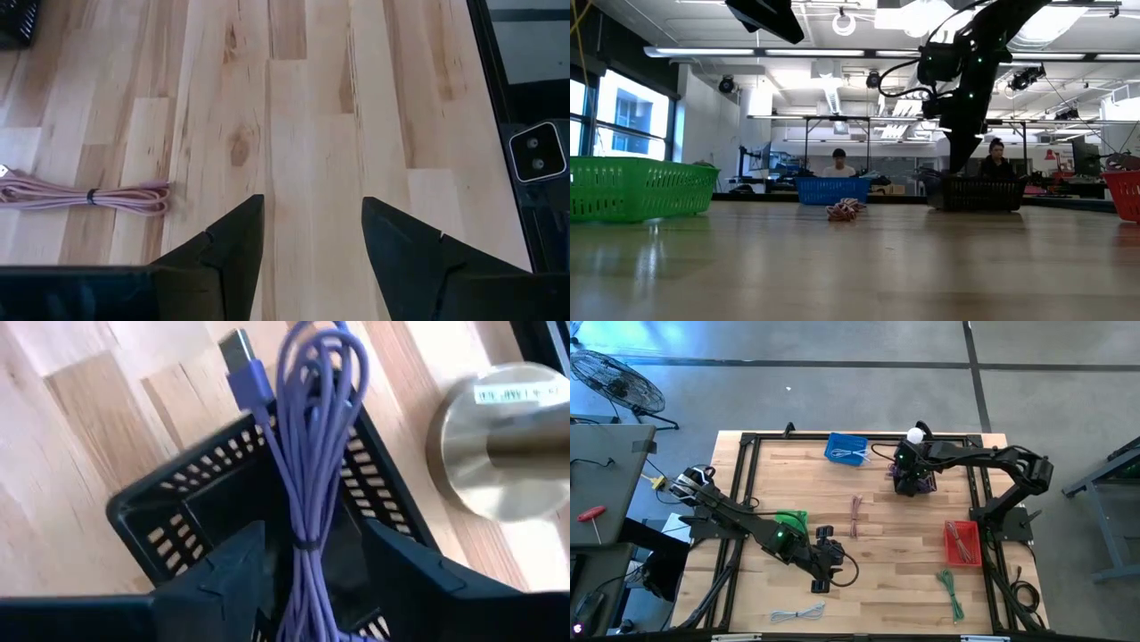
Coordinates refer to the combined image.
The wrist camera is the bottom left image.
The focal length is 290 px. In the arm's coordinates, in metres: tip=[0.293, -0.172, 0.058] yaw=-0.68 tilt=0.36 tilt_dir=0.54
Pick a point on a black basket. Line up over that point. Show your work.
Black basket: pixel (169, 518)
Where the gripper would land: (314, 527)
Error right in the image ≈ -0.066 m
Error up in the image ≈ -0.001 m
Image right, in the arm's axes = (cos(yaw), sin(yaw)) = (cos(-0.68), sin(-0.68)) = (0.778, -0.629)
Image up, in the arm's axes = (-sin(yaw), cos(yaw)) = (0.629, 0.778)
Move = error right × image right + error up × image up = -0.066 × (0.778, -0.629) + (-0.001) × (0.629, 0.778) = (-0.052, 0.041) m
Target = tip + move = (0.293, -0.172) + (-0.052, 0.041) = (0.241, -0.131) m
Length of the move = √((-0.052)² + 0.041²) = 0.066 m
Already lined up (within 0.02 m)? 0.066 ≥ 0.02, so no
